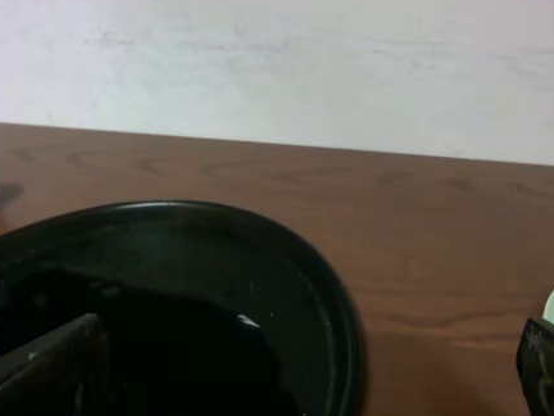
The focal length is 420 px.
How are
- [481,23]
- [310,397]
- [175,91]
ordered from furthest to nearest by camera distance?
[175,91] > [481,23] > [310,397]

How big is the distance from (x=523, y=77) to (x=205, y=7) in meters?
0.435

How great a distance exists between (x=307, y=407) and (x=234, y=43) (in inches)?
19.04

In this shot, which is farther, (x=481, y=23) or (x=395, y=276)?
(x=481, y=23)

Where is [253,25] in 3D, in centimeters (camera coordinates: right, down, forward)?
(-3.1, -24.8, 56.2)

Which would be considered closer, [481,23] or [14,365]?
[14,365]

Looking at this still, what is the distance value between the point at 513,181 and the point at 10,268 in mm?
570

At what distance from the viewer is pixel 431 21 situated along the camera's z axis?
51.2 cm

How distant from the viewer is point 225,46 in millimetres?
587

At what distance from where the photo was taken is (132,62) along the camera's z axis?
0.629 metres

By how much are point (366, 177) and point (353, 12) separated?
215 mm

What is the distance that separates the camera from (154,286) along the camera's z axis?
1.215 ft

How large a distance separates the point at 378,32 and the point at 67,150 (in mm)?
484

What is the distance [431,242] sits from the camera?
41.4 cm

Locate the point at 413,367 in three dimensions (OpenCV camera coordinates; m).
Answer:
(0.096, 0.112, 0.286)

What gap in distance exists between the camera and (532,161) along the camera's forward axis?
0.570 metres

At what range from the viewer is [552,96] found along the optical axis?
52.4 cm

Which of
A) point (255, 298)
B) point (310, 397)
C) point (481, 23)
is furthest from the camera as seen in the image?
point (481, 23)

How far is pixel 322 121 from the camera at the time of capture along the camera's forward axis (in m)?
0.613

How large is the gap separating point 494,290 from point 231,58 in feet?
1.486

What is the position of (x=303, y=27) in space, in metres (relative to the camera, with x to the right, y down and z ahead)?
(0.036, -0.241, 0.551)

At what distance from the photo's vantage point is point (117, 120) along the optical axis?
0.688 m

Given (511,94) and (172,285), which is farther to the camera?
(511,94)
